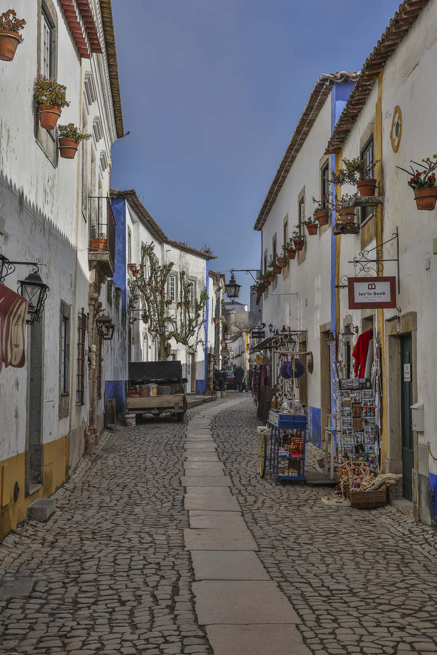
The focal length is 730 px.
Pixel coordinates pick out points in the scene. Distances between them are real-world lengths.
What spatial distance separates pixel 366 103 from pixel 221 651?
8504mm

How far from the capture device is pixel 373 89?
397 inches

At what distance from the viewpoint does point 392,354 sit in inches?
359

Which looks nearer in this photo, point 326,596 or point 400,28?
point 326,596

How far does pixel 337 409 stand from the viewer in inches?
372

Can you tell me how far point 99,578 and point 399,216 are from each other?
5464 mm

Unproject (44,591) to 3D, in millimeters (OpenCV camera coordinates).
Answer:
(-1282, 1944, 5375)

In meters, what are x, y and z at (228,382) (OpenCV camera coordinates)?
(0.65, 3.55, 47.09)

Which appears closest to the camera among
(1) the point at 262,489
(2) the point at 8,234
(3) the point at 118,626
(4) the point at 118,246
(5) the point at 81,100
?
(3) the point at 118,626

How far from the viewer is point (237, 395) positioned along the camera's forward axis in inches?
1545

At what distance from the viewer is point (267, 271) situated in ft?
75.2

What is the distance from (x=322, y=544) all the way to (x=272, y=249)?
56.8 ft

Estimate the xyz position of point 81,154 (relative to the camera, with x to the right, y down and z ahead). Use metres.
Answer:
(-2.35, -2.95, 12.45)

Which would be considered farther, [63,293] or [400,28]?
[63,293]

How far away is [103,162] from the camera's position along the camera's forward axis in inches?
663

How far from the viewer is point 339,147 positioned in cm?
1267

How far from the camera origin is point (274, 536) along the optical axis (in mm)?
7246

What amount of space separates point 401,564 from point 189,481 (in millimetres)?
4713

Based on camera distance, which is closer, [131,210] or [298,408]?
[298,408]

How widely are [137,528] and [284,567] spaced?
1.98 meters

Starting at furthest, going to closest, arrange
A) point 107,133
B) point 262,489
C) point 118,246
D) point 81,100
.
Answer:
point 118,246
point 107,133
point 81,100
point 262,489

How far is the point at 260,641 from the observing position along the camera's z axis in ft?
14.0

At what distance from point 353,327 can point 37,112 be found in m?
6.15
